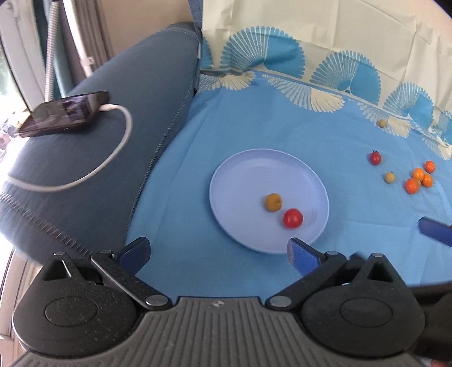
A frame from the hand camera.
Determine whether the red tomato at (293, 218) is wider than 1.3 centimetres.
Yep
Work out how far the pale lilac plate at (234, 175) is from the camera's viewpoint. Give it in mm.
341 millimetres from the camera.
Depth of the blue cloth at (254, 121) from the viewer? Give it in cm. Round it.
Roughly 44 centimetres.
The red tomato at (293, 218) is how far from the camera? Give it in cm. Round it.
29 centimetres, roughly.
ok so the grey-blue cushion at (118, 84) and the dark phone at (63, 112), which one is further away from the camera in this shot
The more distant is the grey-blue cushion.
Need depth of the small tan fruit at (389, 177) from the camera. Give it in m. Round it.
Somewhere near 0.35 metres.
